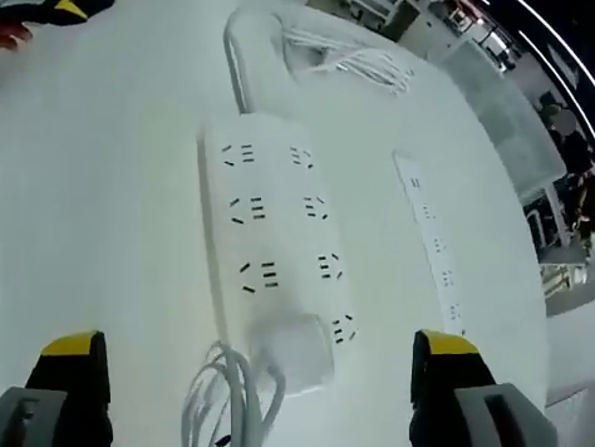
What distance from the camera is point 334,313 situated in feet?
0.56

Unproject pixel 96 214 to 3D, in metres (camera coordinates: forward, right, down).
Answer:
(0.156, -0.149, -0.007)

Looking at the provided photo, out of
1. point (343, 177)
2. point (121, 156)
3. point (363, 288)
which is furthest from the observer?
point (343, 177)

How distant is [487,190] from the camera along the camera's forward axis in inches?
18.02

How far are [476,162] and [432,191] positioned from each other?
269 millimetres

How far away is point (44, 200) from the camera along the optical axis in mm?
137

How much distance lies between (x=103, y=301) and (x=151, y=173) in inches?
4.22

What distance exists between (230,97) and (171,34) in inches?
6.03

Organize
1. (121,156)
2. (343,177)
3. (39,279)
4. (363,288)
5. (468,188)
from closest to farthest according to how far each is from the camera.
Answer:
1. (39,279)
2. (121,156)
3. (363,288)
4. (343,177)
5. (468,188)

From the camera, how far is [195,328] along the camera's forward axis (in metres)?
0.16

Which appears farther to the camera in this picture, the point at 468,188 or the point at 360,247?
the point at 468,188

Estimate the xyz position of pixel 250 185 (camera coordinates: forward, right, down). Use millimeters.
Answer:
(187, -34, -28)

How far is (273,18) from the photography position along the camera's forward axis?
0.37 m

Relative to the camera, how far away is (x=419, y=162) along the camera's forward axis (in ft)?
1.16

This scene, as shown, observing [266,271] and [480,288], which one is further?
[480,288]

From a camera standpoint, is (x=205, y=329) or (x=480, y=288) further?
(x=480, y=288)

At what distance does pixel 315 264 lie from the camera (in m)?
0.18

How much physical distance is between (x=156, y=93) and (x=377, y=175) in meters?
0.26

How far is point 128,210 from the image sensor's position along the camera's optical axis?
169 millimetres

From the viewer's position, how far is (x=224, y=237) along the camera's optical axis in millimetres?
173

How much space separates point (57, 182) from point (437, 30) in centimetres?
308.6

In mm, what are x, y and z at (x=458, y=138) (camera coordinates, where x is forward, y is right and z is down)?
(481, 358, -180)

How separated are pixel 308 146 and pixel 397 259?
0.14m
